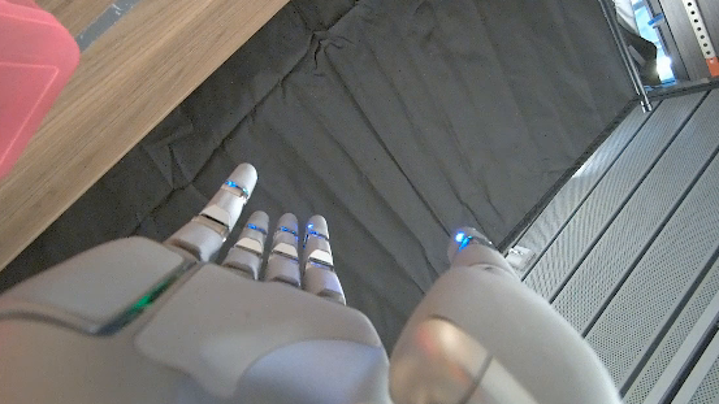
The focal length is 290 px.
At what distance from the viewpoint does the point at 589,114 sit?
0.99 m

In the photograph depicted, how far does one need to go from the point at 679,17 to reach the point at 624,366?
155.7cm

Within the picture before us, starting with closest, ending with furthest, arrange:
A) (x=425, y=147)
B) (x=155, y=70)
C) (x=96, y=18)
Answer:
(x=96, y=18), (x=155, y=70), (x=425, y=147)

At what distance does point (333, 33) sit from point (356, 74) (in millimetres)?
95

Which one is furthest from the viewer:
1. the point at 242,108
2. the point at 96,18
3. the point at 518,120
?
the point at 518,120

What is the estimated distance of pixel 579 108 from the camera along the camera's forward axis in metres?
0.97

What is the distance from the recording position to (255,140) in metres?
0.61

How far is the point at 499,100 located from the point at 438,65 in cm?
22.4

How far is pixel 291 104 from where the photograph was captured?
0.63 meters

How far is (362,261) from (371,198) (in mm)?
160

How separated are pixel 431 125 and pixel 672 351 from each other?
3.987 feet

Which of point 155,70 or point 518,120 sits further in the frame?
point 518,120

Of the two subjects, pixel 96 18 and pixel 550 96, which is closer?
pixel 96 18

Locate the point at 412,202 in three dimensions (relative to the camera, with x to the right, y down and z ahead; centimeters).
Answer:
(14.3, 0.1, 80.5)

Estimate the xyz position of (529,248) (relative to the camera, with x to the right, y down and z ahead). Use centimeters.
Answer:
(100.5, 26.1, 178.7)

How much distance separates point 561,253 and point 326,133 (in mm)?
1588

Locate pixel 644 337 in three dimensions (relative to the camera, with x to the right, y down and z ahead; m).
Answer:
(1.095, 0.486, 1.184)

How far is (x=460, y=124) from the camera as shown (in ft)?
2.72

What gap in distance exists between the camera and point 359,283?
0.78 m

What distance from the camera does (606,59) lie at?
0.99 m

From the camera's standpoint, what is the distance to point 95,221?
0.51 m

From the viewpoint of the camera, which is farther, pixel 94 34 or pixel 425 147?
pixel 425 147

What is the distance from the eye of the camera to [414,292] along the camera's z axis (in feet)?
2.81
